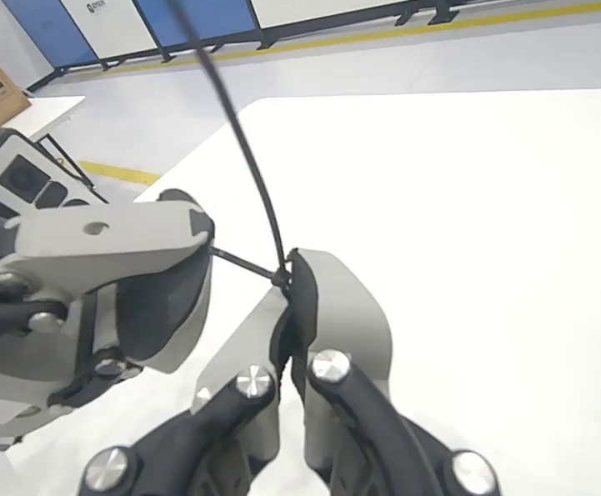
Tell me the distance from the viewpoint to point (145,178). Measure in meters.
approximately 2.176 m
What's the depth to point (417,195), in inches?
approximately 14.3 in
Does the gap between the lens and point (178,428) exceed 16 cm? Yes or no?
no
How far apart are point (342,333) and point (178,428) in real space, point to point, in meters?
approximately 0.042 m
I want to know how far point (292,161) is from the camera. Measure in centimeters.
approximately 48.9 cm
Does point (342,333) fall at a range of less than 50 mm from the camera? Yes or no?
no
